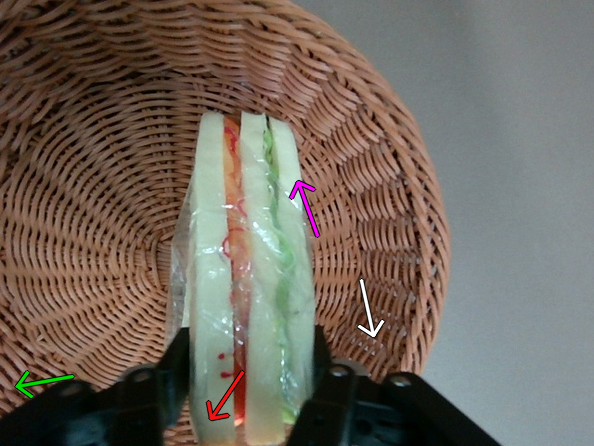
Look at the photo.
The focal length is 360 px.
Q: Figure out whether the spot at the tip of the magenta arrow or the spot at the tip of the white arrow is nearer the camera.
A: spot at the tip of the magenta arrow
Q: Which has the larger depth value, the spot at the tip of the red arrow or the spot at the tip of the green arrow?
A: spot at the tip of the green arrow
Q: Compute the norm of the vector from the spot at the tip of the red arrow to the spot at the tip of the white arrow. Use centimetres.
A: 12.1
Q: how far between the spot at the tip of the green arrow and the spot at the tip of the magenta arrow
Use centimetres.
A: 20.9
